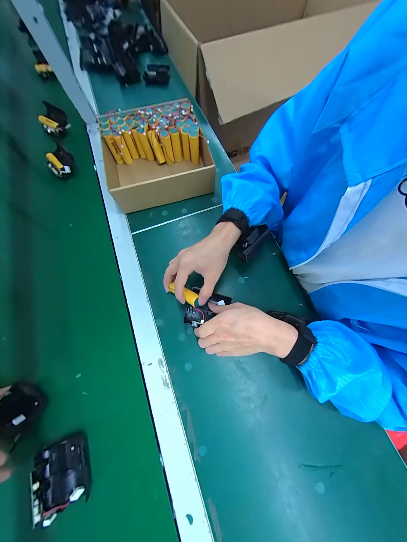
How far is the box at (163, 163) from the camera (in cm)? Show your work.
Endpoints: (104, 166), (207, 141)
Real size ≈ 25.6 cm
Apparent size = √((207 − 104)² + (166 − 141)²) = 106 px
Focal length ≈ 180 px
Depth = focal length × real size / apparent size = 180 × 25.6 / 106 = 43.5 cm
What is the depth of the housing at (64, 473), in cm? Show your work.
Endpoints: (84, 431), (34, 528)
Real size ≈ 15.7 cm
Apparent size = √((84 − 34)² + (528 − 431)²) = 109 px
Depth = focal length × real size / apparent size = 180 × 15.7 / 109 = 25.9 cm
